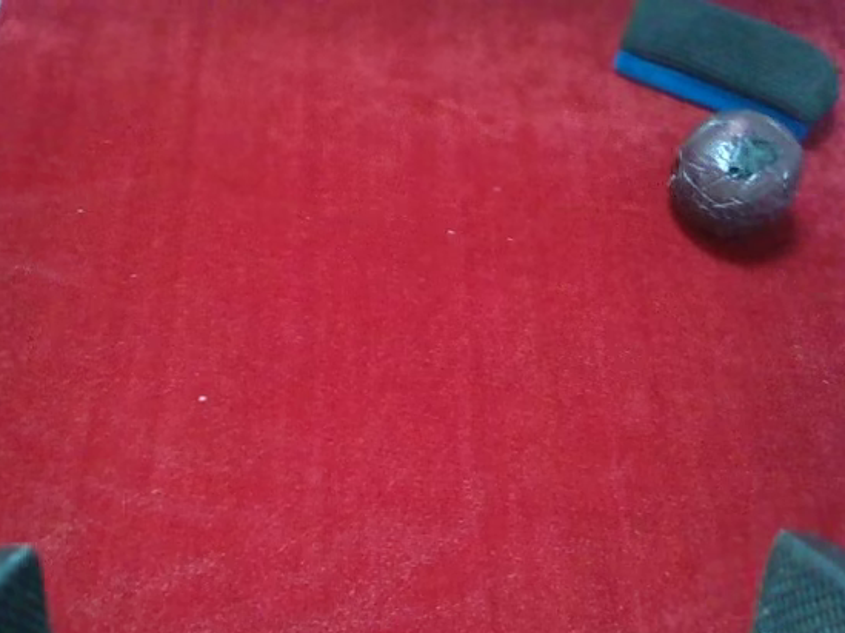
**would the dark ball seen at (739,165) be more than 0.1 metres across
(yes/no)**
No.

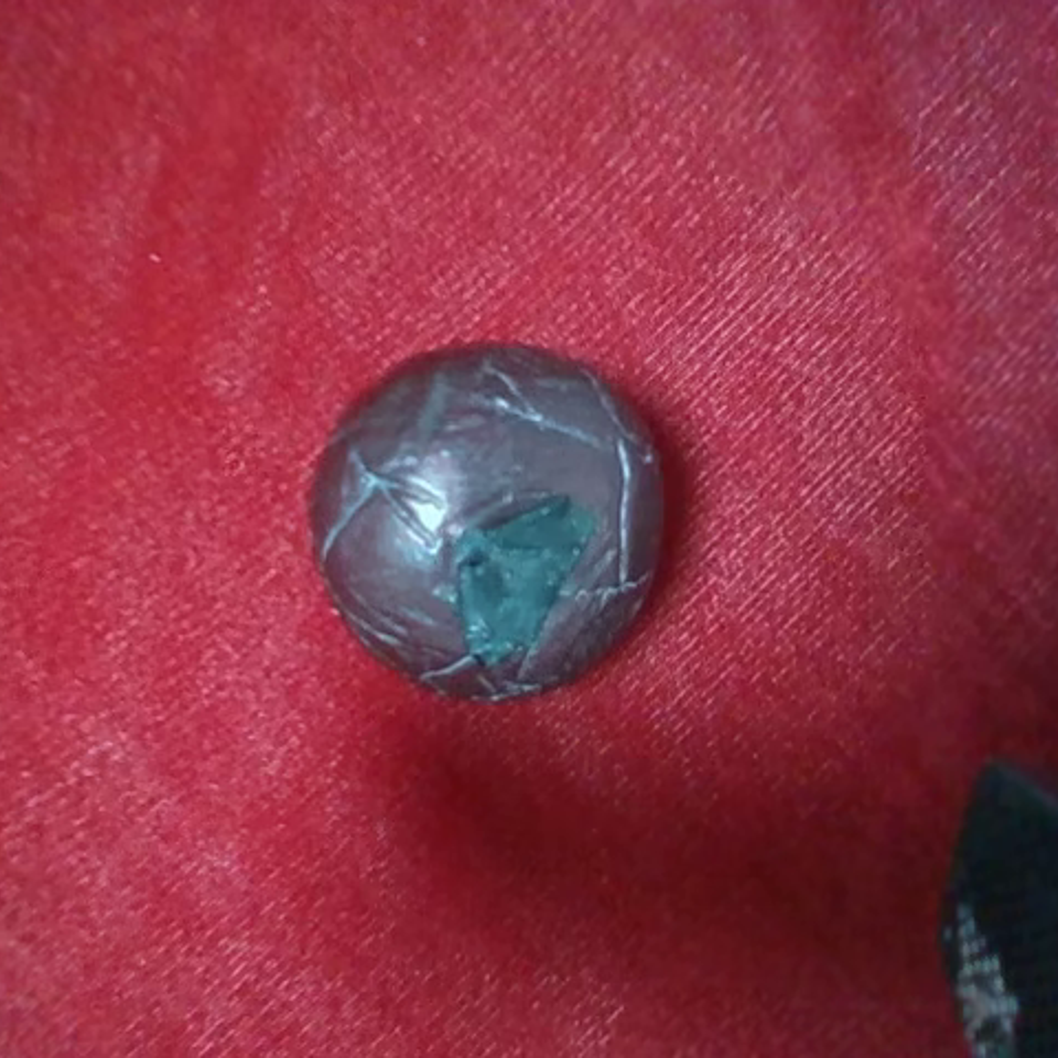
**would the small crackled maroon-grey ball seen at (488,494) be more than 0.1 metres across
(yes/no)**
No.

